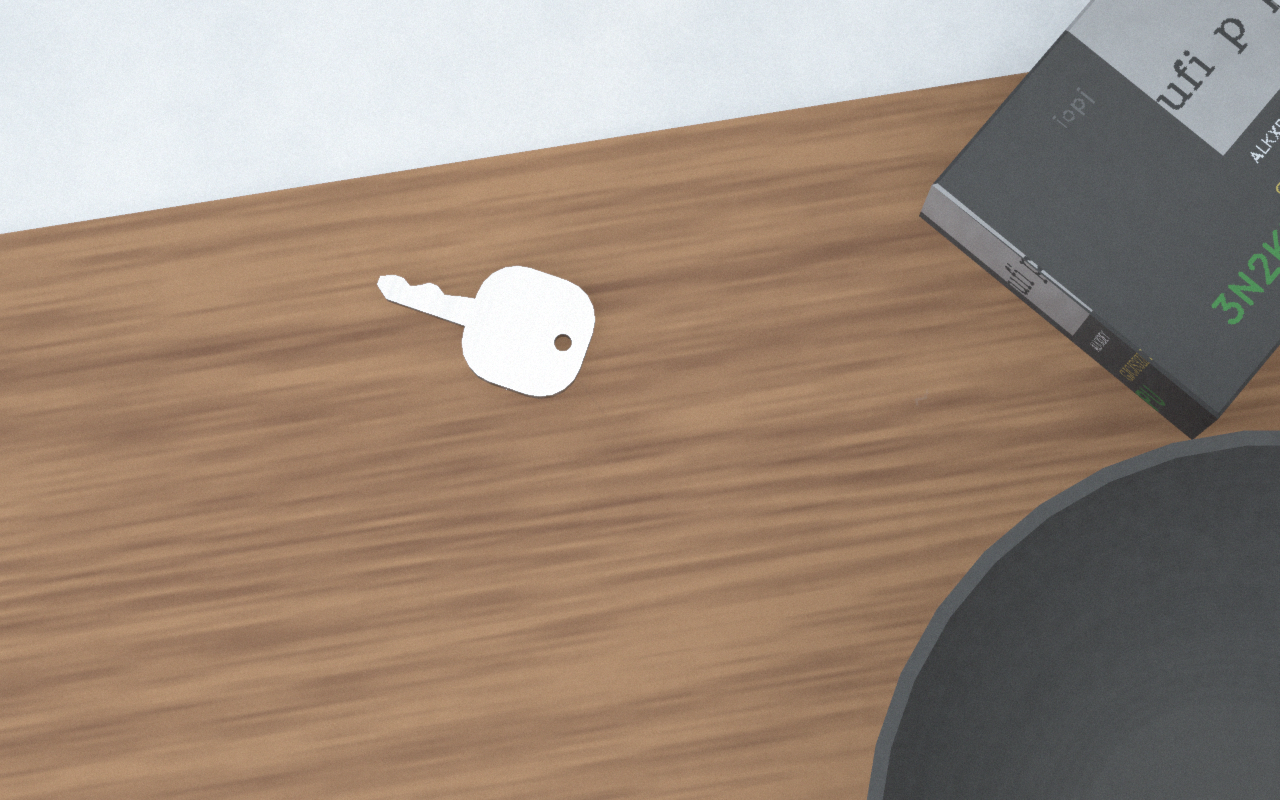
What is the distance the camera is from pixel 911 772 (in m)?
0.564

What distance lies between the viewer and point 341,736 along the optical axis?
604mm

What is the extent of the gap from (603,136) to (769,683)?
12.6 cm

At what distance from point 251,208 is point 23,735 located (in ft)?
0.407

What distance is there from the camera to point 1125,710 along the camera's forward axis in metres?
0.600

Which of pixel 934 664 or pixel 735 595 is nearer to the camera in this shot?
pixel 934 664

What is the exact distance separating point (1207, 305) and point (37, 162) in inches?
10.07

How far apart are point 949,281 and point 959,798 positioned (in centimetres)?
11.5

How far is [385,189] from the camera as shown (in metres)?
0.625

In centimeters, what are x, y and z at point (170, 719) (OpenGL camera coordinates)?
(-10.0, -6.8, -60.5)

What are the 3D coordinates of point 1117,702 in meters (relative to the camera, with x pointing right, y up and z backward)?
(0.101, -0.064, -0.600)

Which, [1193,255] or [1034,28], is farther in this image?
[1034,28]

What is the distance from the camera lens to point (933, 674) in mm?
559

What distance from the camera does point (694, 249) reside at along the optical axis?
2.042 feet

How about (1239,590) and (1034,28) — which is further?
(1034,28)

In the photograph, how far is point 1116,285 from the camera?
23.27 inches

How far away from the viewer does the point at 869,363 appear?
618 millimetres

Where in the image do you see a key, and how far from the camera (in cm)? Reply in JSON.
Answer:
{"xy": [512, 327], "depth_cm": 61.6}
